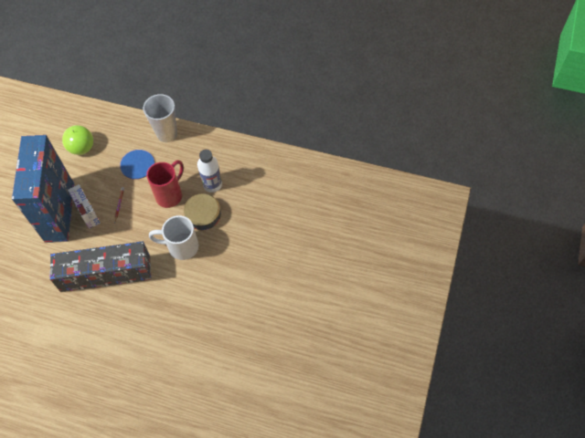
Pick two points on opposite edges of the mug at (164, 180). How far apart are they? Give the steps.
True size ≈ 10.9 cm
Opposite edges: (164, 162), (164, 207)
Size in the image = 207 - 162 = 45 px
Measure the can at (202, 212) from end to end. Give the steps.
True size ≈ 8.8 cm
Opposite edges: (202, 193), (202, 229)
Size in the image = 229 - 193 = 36 px
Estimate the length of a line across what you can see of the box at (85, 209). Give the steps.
True size ≈ 10.2 cm
Opposite edges: (73, 187), (94, 225)
Size in the image = √((94 - 73)² + (225 - 187)²) = 43 px
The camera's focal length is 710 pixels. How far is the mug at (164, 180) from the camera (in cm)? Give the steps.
Depth = focal length × true size / size in the image = 710 × 10.9 / 45 = 172.0 cm
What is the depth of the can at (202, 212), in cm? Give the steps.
Depth = focal length × true size / size in the image = 710 × 8.8 / 36 = 173.6 cm
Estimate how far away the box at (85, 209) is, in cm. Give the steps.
Depth = focal length × true size / size in the image = 710 × 10.2 / 43 = 168.4 cm
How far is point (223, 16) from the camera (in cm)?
281.2
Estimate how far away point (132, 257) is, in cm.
157.6
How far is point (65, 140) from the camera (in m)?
1.75
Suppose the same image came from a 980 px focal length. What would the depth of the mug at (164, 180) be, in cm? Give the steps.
Depth = focal length × true size / size in the image = 980 × 10.9 / 45 = 237.4 cm
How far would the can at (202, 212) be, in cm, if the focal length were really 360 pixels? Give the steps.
Depth = focal length × true size / size in the image = 360 × 8.8 / 36 = 88.0 cm
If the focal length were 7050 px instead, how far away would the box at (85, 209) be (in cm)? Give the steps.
Depth = focal length × true size / size in the image = 7050 × 10.2 / 43 = 1672.3 cm
